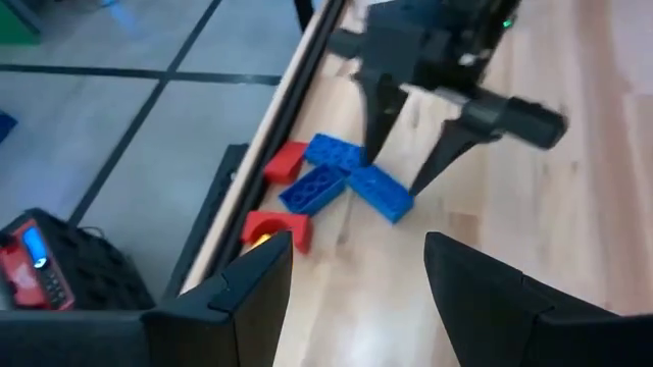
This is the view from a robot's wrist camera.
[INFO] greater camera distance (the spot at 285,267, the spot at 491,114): the spot at 491,114
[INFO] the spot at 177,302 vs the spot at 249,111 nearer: the spot at 177,302
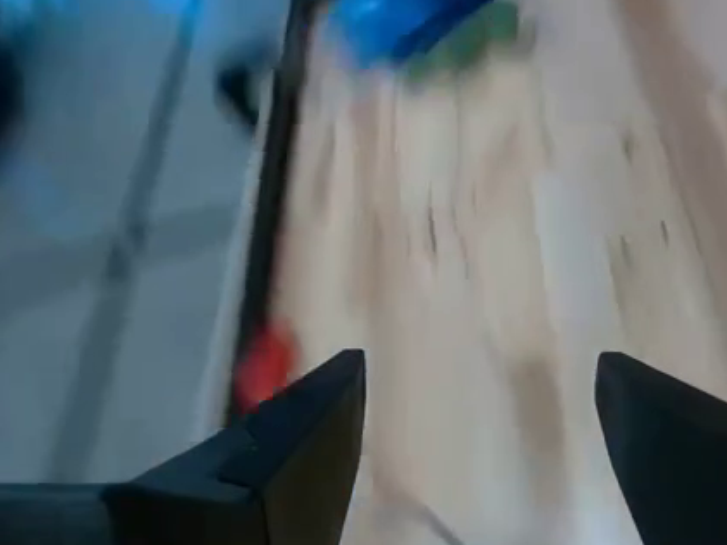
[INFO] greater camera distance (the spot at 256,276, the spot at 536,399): the spot at 256,276
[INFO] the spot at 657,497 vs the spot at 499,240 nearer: the spot at 657,497
